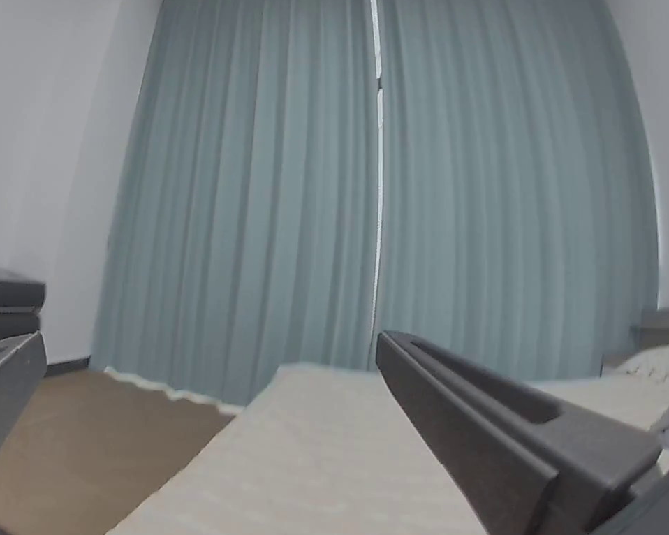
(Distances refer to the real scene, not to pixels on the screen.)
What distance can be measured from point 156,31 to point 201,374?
2434 millimetres

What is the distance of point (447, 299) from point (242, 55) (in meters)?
1.900

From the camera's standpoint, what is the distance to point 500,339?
1.914 m

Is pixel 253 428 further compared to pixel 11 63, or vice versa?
pixel 11 63

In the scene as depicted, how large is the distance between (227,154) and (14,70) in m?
1.415

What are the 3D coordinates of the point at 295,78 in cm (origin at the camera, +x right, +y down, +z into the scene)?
(-19.0, -112.4, 200.4)

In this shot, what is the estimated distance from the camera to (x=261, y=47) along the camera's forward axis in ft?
6.664

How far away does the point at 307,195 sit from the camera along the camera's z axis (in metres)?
1.976

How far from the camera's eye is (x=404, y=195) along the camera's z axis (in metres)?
1.957

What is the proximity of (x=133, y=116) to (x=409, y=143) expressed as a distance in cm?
181.0

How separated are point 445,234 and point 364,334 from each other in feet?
2.108

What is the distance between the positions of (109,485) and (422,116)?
7.177 feet

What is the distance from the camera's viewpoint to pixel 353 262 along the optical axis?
1.959 metres

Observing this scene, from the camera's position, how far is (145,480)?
1.130 metres

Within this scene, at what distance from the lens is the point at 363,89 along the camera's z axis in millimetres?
1980

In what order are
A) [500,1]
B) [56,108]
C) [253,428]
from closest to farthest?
1. [253,428]
2. [56,108]
3. [500,1]

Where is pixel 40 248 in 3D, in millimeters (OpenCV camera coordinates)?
(-1595, -13, 1587)

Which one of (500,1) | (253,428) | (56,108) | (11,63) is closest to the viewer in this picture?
(253,428)

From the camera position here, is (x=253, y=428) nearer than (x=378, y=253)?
Yes

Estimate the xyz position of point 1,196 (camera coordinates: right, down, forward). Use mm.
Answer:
(-1822, -294, 1435)

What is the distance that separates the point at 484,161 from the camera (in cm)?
193.8

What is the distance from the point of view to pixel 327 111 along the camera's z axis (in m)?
1.983
